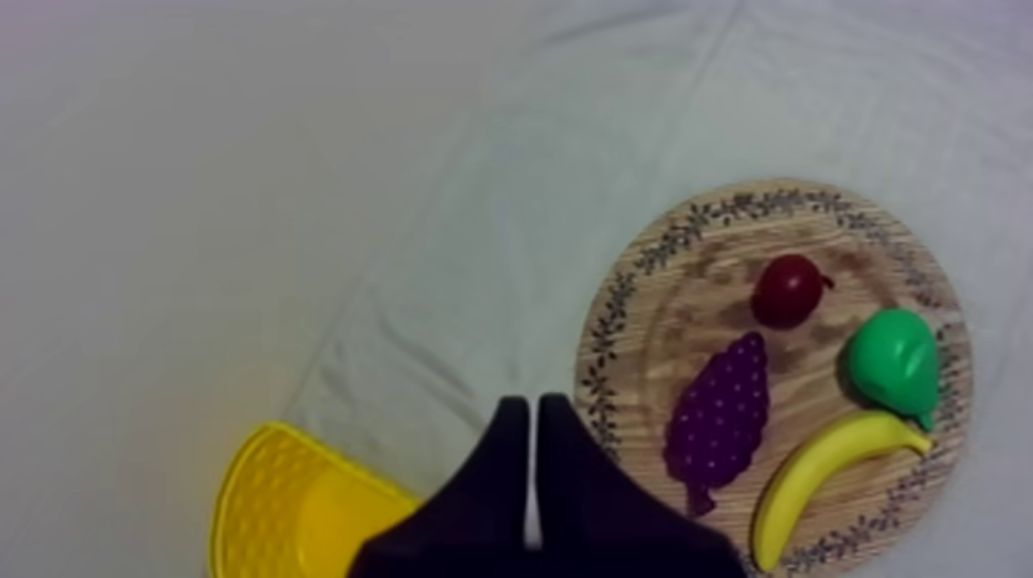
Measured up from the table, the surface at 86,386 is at 235 mm.
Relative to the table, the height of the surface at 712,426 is 51 mm.
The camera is 476 mm above the table.
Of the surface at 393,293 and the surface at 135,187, the surface at 393,293 is lower.
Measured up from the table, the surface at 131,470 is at 154 mm.
